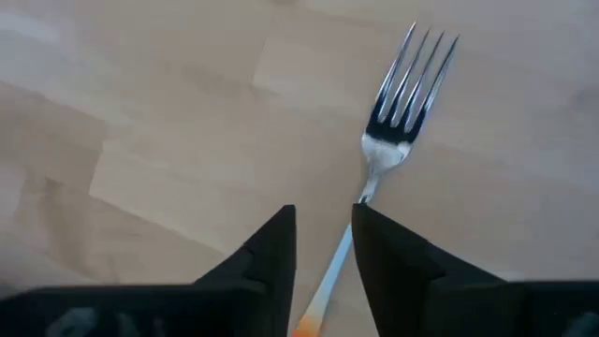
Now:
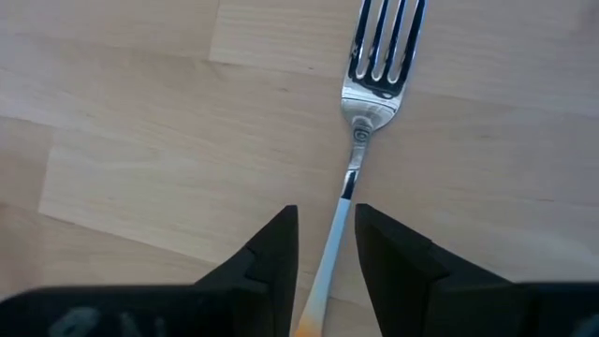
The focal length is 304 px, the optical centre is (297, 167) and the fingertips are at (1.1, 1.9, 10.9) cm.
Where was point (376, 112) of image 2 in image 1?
[390, 154]
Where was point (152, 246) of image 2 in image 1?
[183, 237]
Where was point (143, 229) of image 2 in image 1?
[177, 222]
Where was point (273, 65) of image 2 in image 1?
[308, 98]
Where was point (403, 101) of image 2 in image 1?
[414, 149]
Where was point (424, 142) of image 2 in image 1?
[427, 185]
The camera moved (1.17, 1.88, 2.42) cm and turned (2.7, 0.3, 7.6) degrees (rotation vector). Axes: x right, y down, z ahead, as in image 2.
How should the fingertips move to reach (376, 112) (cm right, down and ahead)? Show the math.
In image 1: (390, 154)
Lens distortion: small
Corrected for the turn = (390, 154) rotated by (-2.7, -0.3, -7.6) degrees = (387, 156)
Parallax in y = 156 - 112 = 44 px
Pixels from centre = 156 - 167 = -11 px
Depth = (focal length * move down - pixels from centre * move ahead) / parallax = (304 * 1.88 - (-11) * 2.42) / 44 = (571.52 - (-26.62)) / 44 = 598.14 / 44 = 13.6 cm
Right of the camera = (x - centre x) * depth / focal length = (376 - 297) * 13.6 / 304 = 3.5 cm
Down from the camera = (y - centre y) * depth / focal length = (112 - 167) * 13.6 / 304 = -2.5 cm
From the fingertips = (right, down, depth) - fingertips = (3.5, -2.5, 13.6) - (1.1, 1.9, 10.9) = (2.4, -4.4, 2.7) cm
Between the fingers? no
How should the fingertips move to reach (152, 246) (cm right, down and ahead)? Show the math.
In image 1: (183, 237)
Lens distortion: small
Corrected for the turn = (183, 237) rotated by (-2.7, -0.3, -7.6) degrees = (191, 267)
Parallax in x = 191 - 152 = 39 px
Pixels from centre = 191 - 297 = -106 px
Depth = (focal length * move right - pixels from centre * move ahead) / parallax = (304 * 1.17 - (-106) * 2.42) / 39 = (355.68 - (-256.52)) / 39 = 612.2 / 39 = 15.7 cm
Right of the camera = (x - centre x) * depth / focal length = (152 - 297) * 15.7 / 304 = -7.5 cm
Down from the camera = (y - centre y) * depth / focal length = (246 - 167) * 15.7 / 304 = 4.1 cm
From the fingertips = (right, down, depth) - fingertips = (-7.5, 4.1, 15.7) - (1.1, 1.9, 10.9) = (-8.6, 2.2, 4.8) cm
Between the fingers? no
